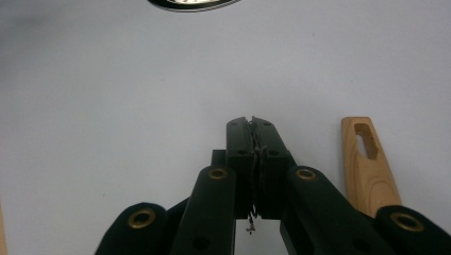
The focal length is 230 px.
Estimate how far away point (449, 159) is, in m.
0.124
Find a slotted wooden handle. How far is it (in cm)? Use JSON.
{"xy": [367, 164], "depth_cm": 11.4}
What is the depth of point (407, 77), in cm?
15.3
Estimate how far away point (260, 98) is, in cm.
16.1
